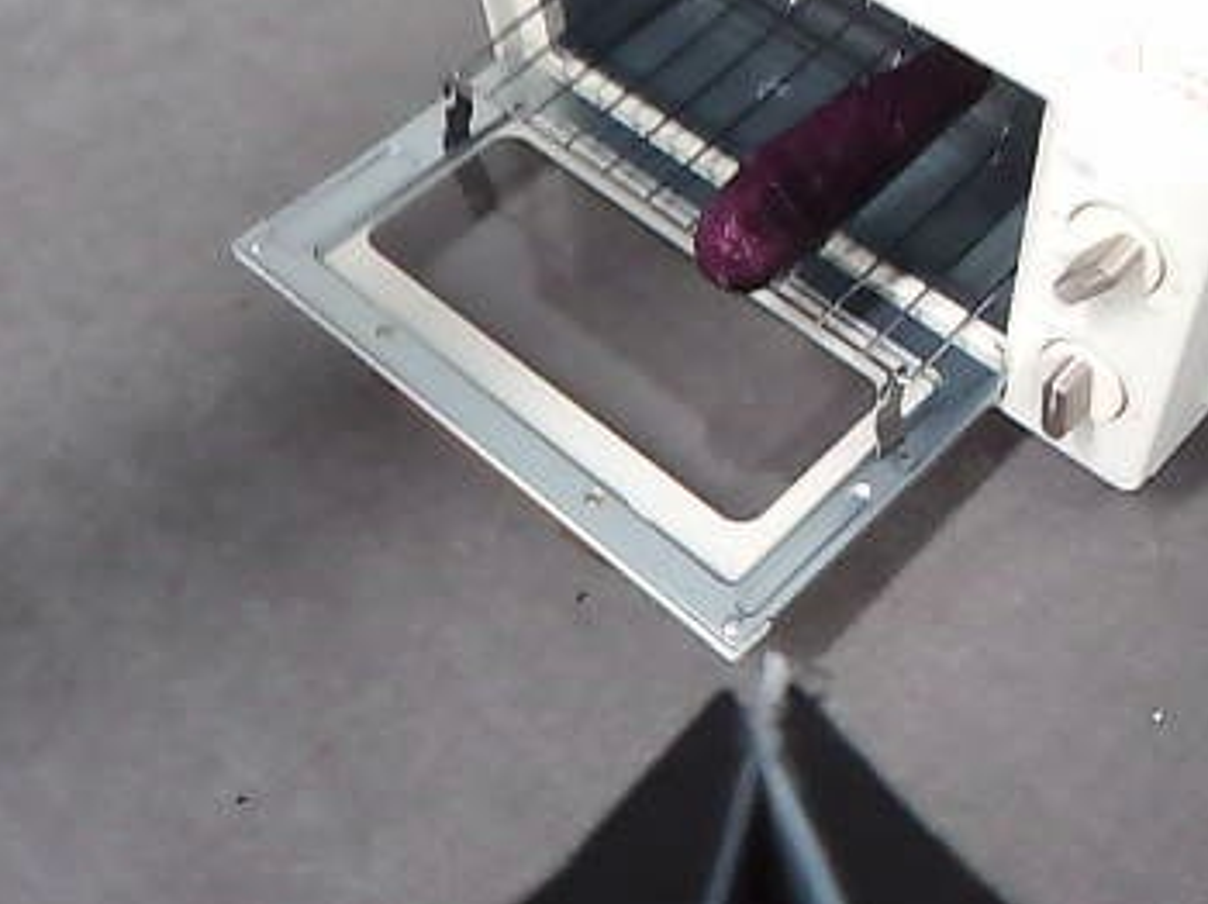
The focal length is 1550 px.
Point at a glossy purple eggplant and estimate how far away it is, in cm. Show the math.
Pixel: (826, 167)
Opposite edges: (800, 122), (871, 201)
Apparent size = sqrt((871 - 800)^2 + (201 - 122)^2) = 106 px
Real size: about 4.1 cm
Depth = focal length * real size / apparent size = 1550 * 4.1 / 106 = 60.0 cm
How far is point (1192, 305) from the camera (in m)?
0.50
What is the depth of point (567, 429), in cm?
60.5
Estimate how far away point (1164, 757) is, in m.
0.57
